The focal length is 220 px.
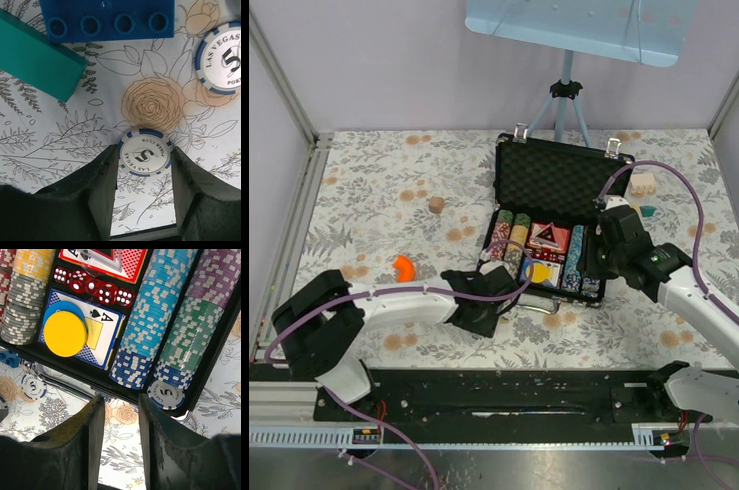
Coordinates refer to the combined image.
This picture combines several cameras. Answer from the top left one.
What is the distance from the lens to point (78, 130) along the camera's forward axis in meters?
0.150

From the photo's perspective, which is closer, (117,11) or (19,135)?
(117,11)

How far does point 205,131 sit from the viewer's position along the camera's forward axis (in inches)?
5.41

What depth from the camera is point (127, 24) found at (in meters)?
0.103

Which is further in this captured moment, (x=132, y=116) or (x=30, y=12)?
(x=132, y=116)

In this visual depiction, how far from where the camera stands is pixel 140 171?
0.514 feet

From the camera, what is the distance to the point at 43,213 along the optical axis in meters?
0.048

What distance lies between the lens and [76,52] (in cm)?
12.5

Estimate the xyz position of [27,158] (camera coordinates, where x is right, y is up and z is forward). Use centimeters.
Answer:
(-6.7, -2.8, 16.7)

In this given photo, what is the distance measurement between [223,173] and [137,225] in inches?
3.57

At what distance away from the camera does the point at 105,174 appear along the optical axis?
3.86 inches

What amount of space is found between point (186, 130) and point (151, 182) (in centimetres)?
5.1

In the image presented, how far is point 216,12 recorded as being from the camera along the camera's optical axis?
0.344 feet

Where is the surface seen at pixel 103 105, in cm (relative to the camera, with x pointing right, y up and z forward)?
(-1.0, 0.9, 13.8)

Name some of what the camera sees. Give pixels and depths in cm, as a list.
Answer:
- blue brick (106, 17): 10.3 cm
- flat blue-white poker chip (144, 156): 15.0 cm
- teal brick (8, 58): 11.8 cm

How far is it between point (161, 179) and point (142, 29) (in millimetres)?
109

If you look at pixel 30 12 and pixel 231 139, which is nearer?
pixel 30 12

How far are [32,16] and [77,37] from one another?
0.094 ft
